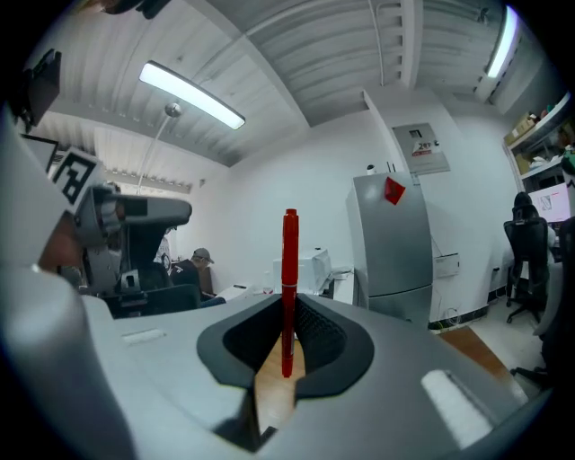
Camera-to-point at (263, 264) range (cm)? 193 centimetres.
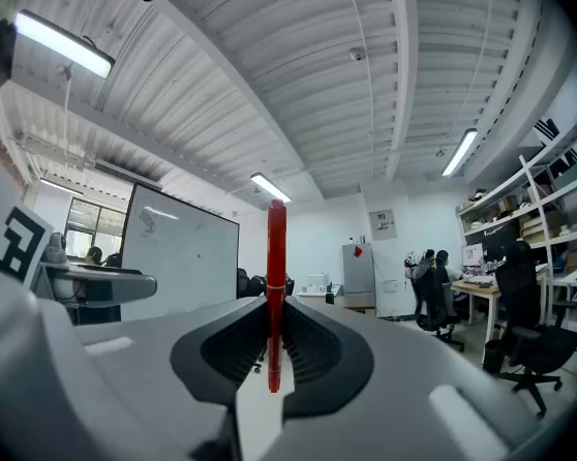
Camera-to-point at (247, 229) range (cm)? 436 centimetres.
